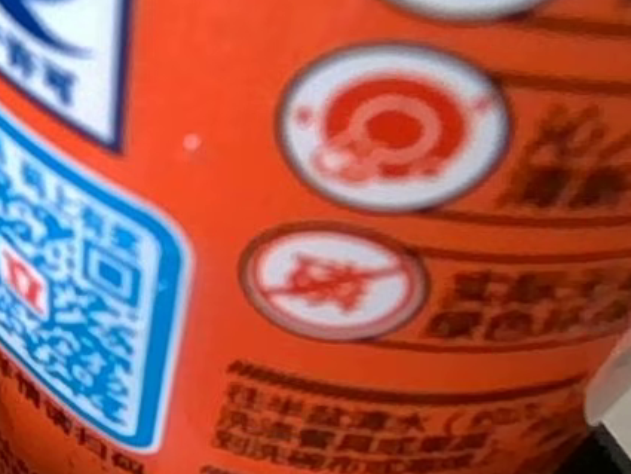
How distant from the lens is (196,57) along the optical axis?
4.8 centimetres

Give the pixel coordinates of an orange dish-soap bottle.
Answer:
[349,207]

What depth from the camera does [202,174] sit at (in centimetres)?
5.2

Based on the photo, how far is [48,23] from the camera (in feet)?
0.162

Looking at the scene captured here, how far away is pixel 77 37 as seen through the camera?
4.9 centimetres

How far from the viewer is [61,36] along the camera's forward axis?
49 millimetres

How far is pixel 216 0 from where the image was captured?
4.6 cm
